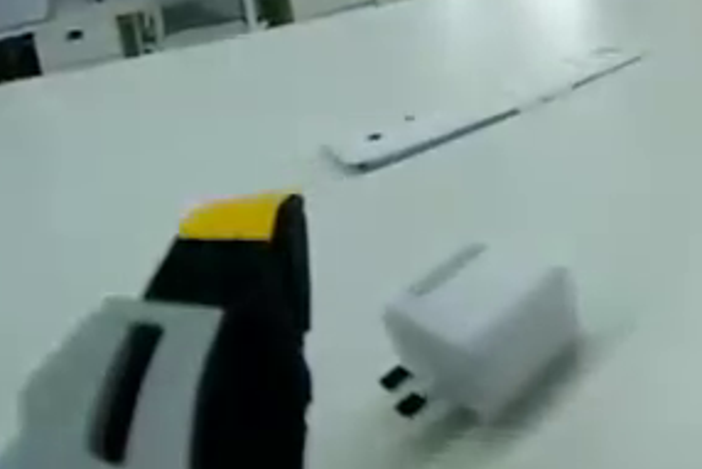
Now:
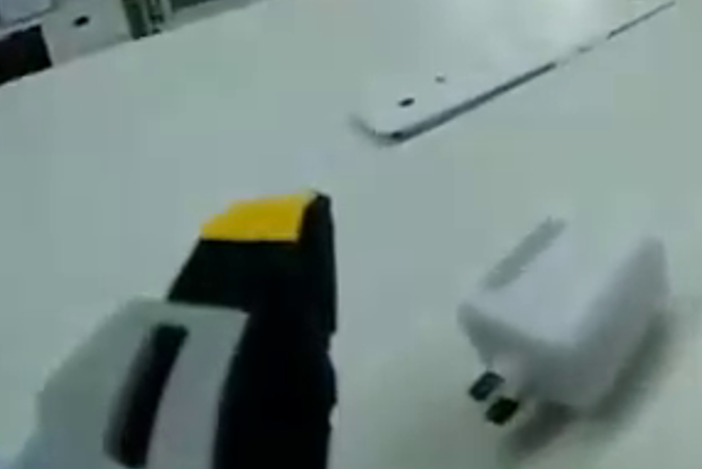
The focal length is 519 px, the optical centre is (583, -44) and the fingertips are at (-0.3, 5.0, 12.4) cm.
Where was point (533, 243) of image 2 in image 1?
[457, 261]
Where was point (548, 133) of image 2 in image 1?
[503, 173]
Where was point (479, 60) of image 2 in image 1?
[450, 102]
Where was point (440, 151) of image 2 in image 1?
[404, 183]
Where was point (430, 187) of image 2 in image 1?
[388, 214]
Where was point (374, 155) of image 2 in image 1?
[341, 183]
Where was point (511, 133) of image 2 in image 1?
[469, 171]
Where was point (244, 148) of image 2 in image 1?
[221, 167]
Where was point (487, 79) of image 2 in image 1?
[453, 120]
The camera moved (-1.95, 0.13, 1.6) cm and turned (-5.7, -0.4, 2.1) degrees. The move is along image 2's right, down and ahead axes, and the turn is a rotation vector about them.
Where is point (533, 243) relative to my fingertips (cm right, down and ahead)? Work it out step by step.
Same point in image 1: (457, 261)
Lens distortion: too large to triangulate
Depth by eye ~ 12.1 cm
Right of the camera ~ -1.3 cm
Down from the camera ~ 7.5 cm
Offset = (right, down, depth) - fingertips = (-1.3, 7.5, 12.1) - (-0.3, 5.0, 12.4) = (-1.0, 2.5, -0.3) cm
Would closing now pinch that exact spot? no
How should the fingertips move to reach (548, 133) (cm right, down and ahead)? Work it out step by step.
Same point in image 1: (503, 173)
Lens distortion: too large to triangulate
Depth by eye ~ 25.5 cm
Right of the camera ~ -1.8 cm
Down from the camera ~ 9.1 cm
Offset = (right, down, depth) - fingertips = (-1.8, 9.1, 25.5) - (-0.3, 5.0, 12.4) = (-1.5, 4.1, 13.1) cm
Would closing now pinch that exact spot? no
